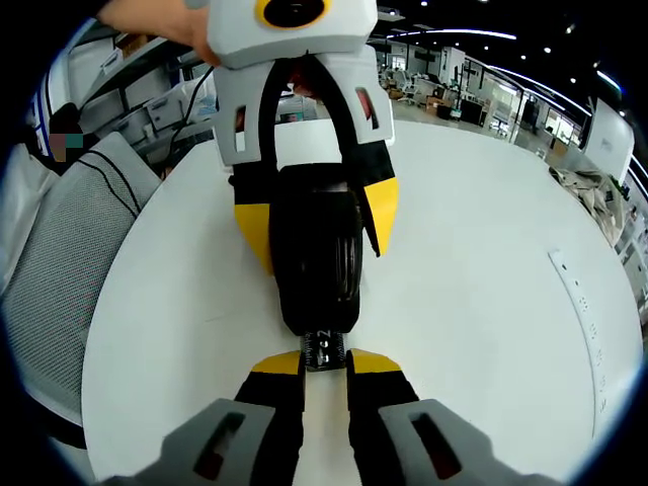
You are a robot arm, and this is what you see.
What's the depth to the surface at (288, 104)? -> 76.3 centimeters
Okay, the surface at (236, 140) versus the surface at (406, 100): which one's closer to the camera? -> The surface at (236, 140)
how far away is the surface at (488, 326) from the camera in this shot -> 12.5 centimeters
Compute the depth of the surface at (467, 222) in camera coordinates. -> 20.0 centimeters
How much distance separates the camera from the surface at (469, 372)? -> 10.5 centimeters
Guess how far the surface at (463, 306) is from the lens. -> 13.9 centimeters
